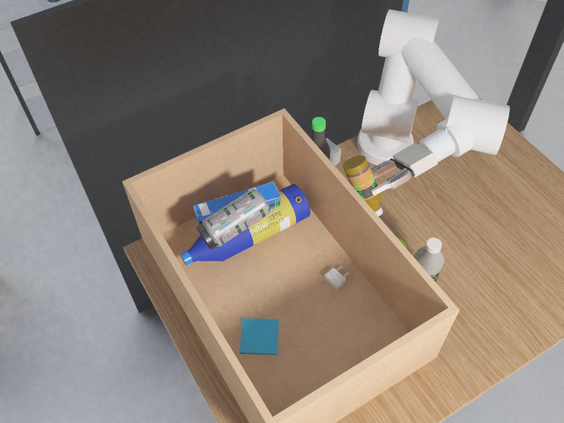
<question>What is the distance between the camera and the charger seen at (335, 277) in meters?</question>
<answer>1.39</answer>
<question>Not the pixel distance, the real one: how far is the surface at (402, 320) from the jar seen at (233, 218) in meters?</question>
<answer>0.42</answer>
<question>how far away is the jar seen at (233, 218) from the camera in this shot
(in meters)</question>
<answer>1.30</answer>
<question>How far away does the tile seen at (259, 336) sit from the point where this was shot in meters?</question>
<answer>1.32</answer>
<question>What is the distance between the camera and the surface at (345, 224) in meters?</question>
<answer>1.37</answer>
<question>From the viewpoint of this shot, is the bottle seen at (363, 181) under 0.7m away? (Y/N)</question>
<answer>N.</answer>
<question>What distance separates the surface at (20, 383) from the camera in meters?</question>
<answer>2.19</answer>
<question>What's the camera's distance to the surface at (359, 113) in meters?</question>
<answer>2.17</answer>
